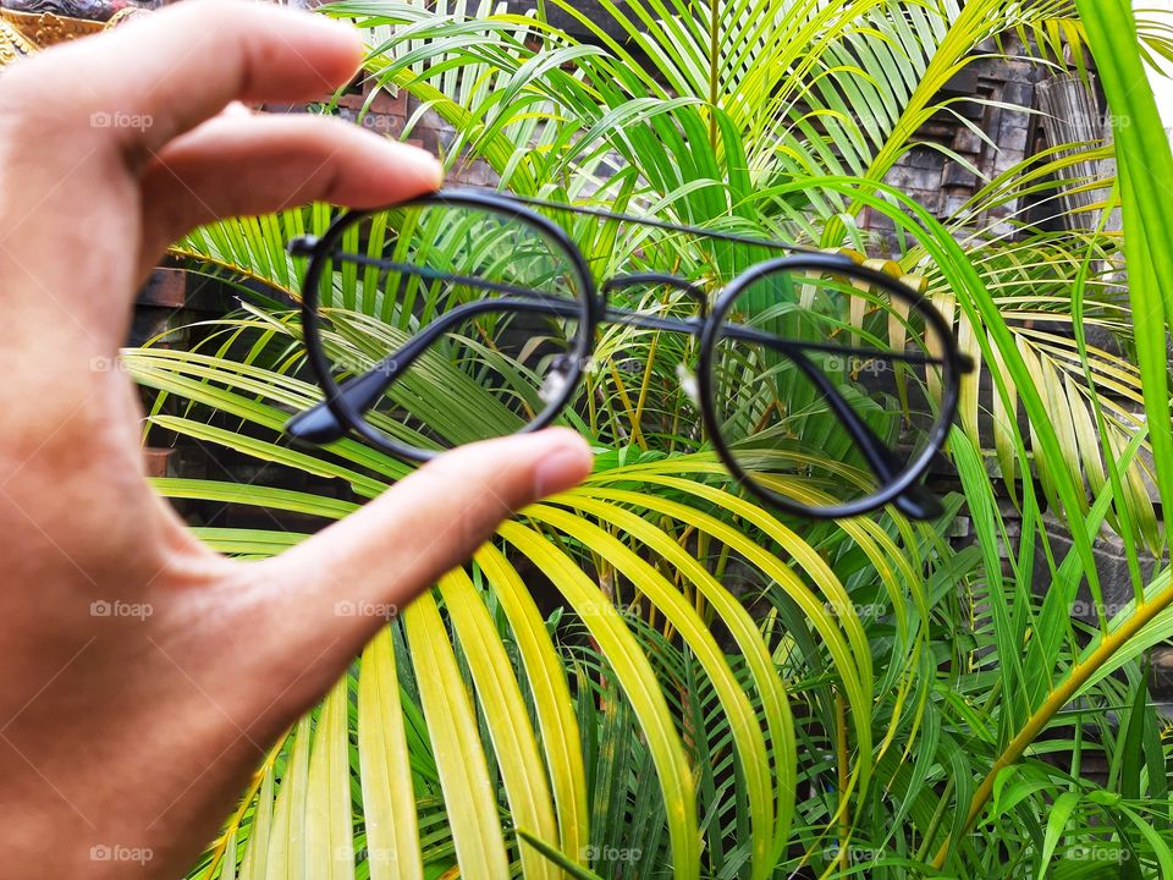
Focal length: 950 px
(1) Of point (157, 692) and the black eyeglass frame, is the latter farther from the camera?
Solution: Yes.
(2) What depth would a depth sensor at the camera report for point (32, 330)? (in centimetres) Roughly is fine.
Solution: 14
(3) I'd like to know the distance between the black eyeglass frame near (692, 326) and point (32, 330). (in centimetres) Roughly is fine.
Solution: 12
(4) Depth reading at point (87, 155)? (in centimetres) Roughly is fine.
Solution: 15
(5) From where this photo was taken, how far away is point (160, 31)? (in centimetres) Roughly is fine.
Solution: 16
